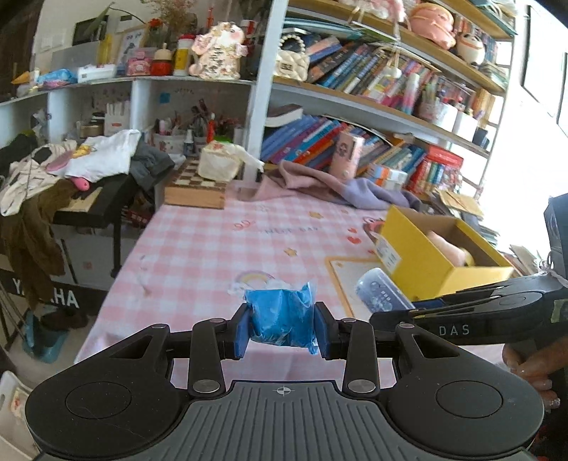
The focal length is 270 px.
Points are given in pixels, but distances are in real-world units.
the point at x=410, y=94–the point at x=473, y=177 distance: 51.4 centimeters.
the point at x=398, y=105 range from camera: 78.3 centimeters.
sensor-to-point at x=223, y=271 distance: 43.0 centimeters.
the point at x=298, y=221 camera depth: 63.4 centimeters.
the point at x=194, y=42 distance from lens: 53.2 centimeters.
line length the point at x=194, y=42 to the point at x=298, y=221: 57.4 centimeters.
the point at x=410, y=94 to the point at x=225, y=288 depth separation: 34.2 centimeters.
